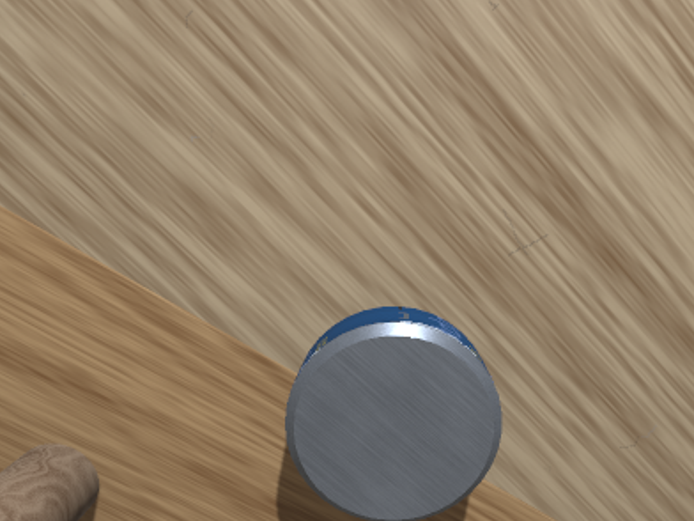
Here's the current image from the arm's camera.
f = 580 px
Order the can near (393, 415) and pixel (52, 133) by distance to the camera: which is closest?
The can near (393, 415)
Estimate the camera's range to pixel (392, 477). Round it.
Approximately 22cm
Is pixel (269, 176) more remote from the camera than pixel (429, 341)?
Yes
